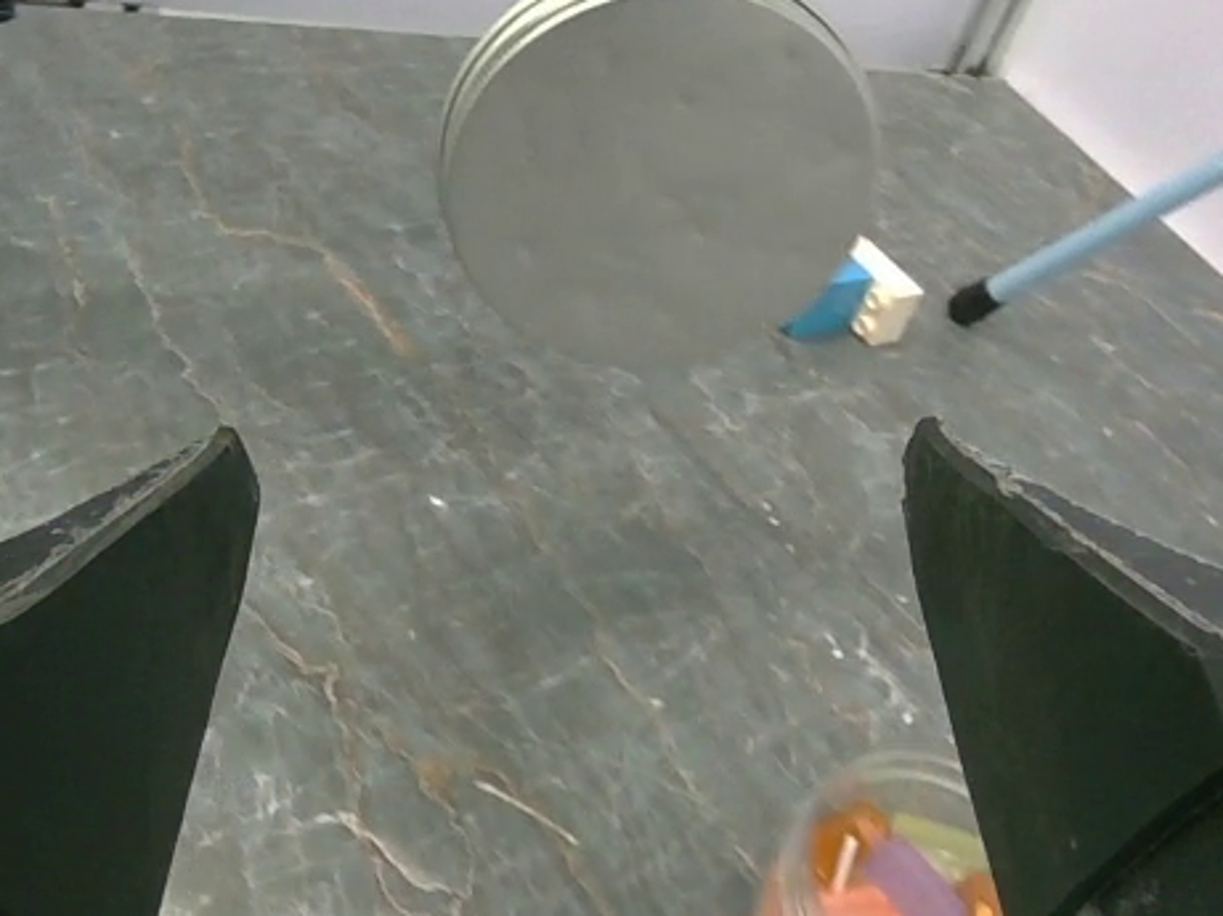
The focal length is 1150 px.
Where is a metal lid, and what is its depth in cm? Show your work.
Location: (661, 110)
Endpoints: (445, 210), (873, 121)
Apparent size = √((873 − 445)² + (210 − 121)²) = 437 px
Physical size ≈ 7.9 cm
Depth = focal length × physical size / apparent size = 1150 × 7.9 / 437 = 20.8 cm
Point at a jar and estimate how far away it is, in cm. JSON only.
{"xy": [879, 880], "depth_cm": 29.7}
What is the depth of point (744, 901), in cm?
32.4
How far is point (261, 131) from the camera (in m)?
0.57
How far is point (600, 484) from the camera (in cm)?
43.8
